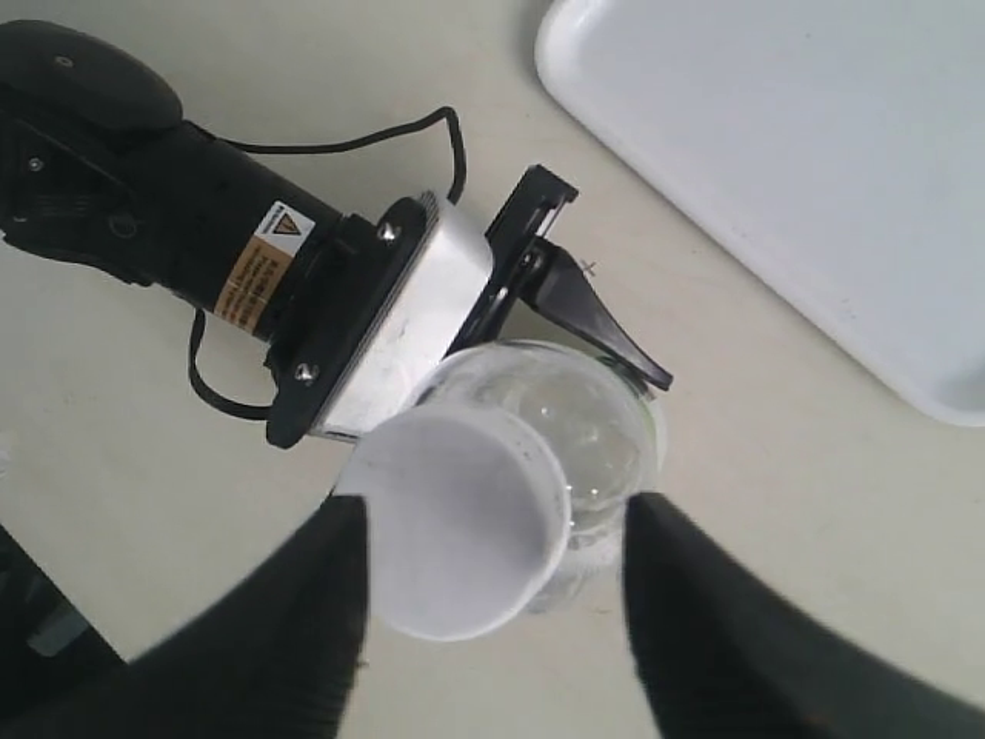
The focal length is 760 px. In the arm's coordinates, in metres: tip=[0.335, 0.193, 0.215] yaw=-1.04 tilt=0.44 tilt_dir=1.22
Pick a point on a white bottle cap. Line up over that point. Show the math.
White bottle cap: pixel (460, 524)
Going straight down, the gripper lands at: (504, 549)
Gap right in the image ≈ -0.007 m
Gap up in the image ≈ 0.003 m
Image right, in the arm's axes = (cos(yaw), sin(yaw)) = (cos(-1.04), sin(-1.04)) = (0.506, -0.862)
Image up, in the arm's axes = (-sin(yaw), cos(yaw)) = (0.862, 0.506)
Move = gap right × image right + gap up × image up = -0.007 × (0.506, -0.862) + 0.003 × (0.862, 0.506) = (-0.001, 0.008) m
New position = tip + move = (0.335, 0.193) + (-0.001, 0.008) = (0.334, 0.201) m
Distance to move = √((-0.001)² + 0.008²) = 0.008 m
Lined up before the move (within 0.02 m)? 0.008 < 0.02, so yes
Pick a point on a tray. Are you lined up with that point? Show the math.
Tray: pixel (802, 170)
Going straight down, the gripper lands at: (504, 549)
Gap right in the image ≈ 0.069 m
Gap up in the image ≈ 0.106 m
Image right, in the arm's axes = (cos(yaw), sin(yaw)) = (cos(-1.04), sin(-1.04)) = (0.506, -0.862)
Image up, in the arm's axes = (-sin(yaw), cos(yaw)) = (0.862, 0.506)
Move = gap right × image right + gap up × image up = 0.069 × (0.506, -0.862) + 0.106 × (0.862, 0.506) = (0.126, -0.006) m
New position = tip + move = (0.335, 0.193) + (0.126, -0.006) = (0.461, 0.187) m
Distance to move = √(0.126² + (-0.006)²) = 0.126 m
Lined up (within 0.02 m)? 0.126 ≥ 0.02, so no
